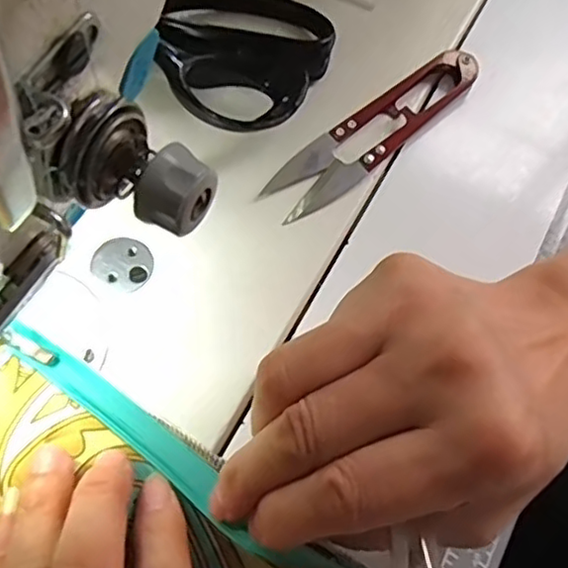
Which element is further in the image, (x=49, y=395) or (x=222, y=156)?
(x=222, y=156)

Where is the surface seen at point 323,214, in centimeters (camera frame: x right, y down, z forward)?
(1.7, -2.9, 26.9)

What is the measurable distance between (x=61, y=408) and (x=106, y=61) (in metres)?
0.143

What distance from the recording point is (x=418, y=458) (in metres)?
0.163

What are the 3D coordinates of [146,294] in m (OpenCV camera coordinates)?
(-0.055, 0.005, 0.252)

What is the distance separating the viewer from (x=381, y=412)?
17.1 cm

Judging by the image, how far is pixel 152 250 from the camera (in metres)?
0.257

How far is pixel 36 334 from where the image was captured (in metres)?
0.238

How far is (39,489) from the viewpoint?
0.660ft

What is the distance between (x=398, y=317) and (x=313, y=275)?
8.4cm

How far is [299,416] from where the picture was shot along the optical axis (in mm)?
179

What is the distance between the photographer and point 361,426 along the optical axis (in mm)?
172

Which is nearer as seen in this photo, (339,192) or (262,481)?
(262,481)

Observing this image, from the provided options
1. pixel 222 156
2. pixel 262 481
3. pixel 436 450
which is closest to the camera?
pixel 436 450

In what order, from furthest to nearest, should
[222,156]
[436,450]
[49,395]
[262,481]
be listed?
[222,156] → [49,395] → [262,481] → [436,450]

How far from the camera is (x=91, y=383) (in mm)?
232

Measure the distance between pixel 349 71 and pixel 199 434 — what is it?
0.584 feet

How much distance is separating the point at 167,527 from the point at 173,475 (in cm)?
2.2

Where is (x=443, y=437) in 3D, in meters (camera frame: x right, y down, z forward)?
(0.042, 0.040, 0.162)

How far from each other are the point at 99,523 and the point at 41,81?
0.416ft

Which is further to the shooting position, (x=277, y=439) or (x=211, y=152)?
(x=211, y=152)

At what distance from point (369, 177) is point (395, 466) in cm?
14.6

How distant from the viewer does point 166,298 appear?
9.92 inches
